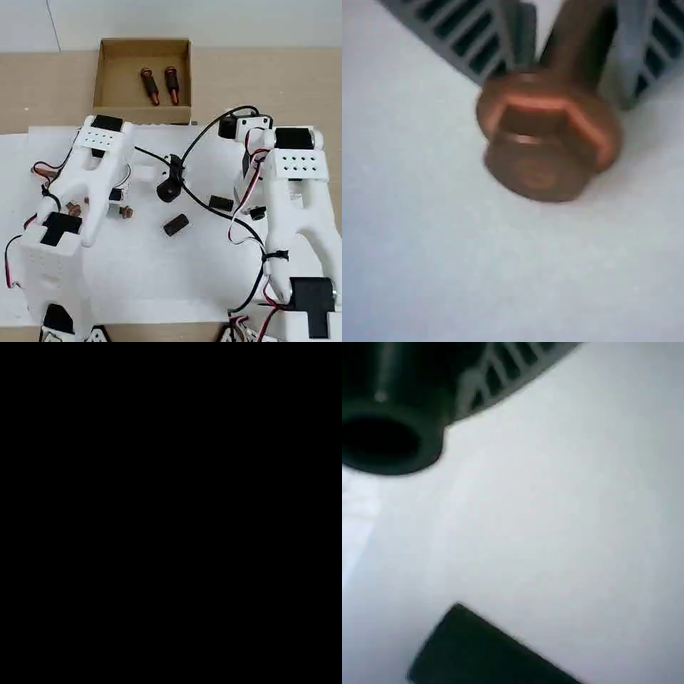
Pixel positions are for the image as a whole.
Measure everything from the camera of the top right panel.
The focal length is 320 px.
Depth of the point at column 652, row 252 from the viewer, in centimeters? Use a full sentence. The distance between the lens and the point at column 652, row 252 is 18.4 centimeters.
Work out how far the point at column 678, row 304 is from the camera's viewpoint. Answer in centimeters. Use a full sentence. The point at column 678, row 304 lies at roughly 17.6 centimeters from the camera.
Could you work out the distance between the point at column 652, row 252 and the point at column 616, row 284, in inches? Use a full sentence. The segment joining the point at column 652, row 252 and the point at column 616, row 284 has a length of 1.1 inches.
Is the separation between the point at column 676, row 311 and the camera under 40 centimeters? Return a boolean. true
